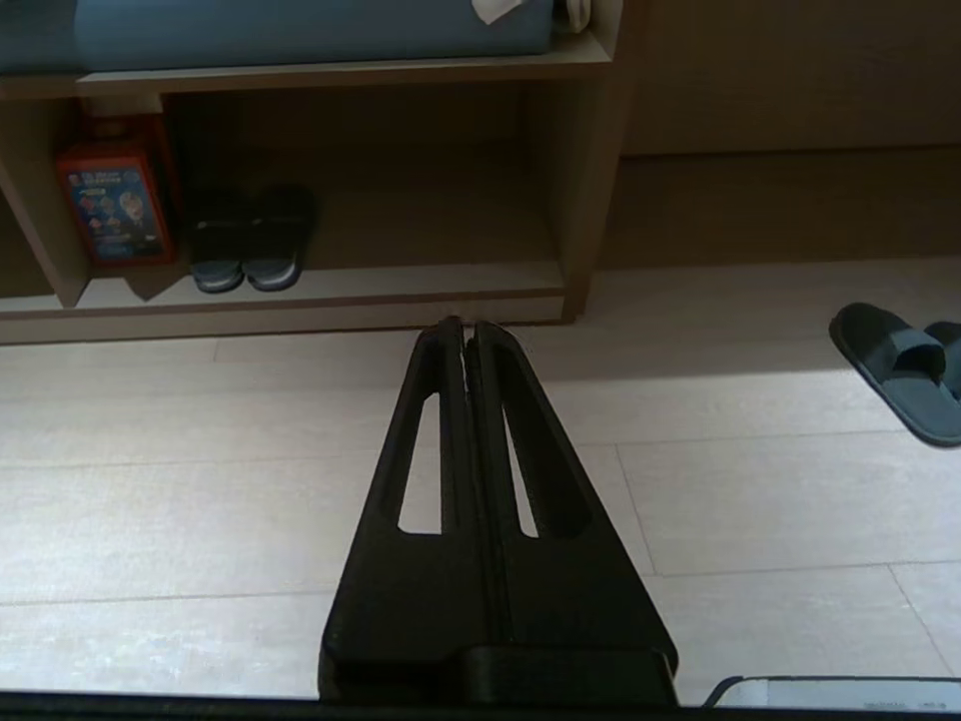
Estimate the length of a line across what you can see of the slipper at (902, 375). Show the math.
Actual size ≈ 11.0 cm
Edges: (880, 396), (940, 342)
Apparent size = √((940 − 880)² + (396 − 342)²) = 81 px
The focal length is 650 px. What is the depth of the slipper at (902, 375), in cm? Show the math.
Depth = focal length × actual size / apparent size = 650 × 11.0 / 81 = 88.3 cm
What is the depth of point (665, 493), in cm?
86.0
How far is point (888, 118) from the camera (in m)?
1.39
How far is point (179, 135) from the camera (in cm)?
129.2
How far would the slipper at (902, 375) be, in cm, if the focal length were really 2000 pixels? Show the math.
Depth = focal length × actual size / apparent size = 2000 × 11.0 / 81 = 271.6 cm
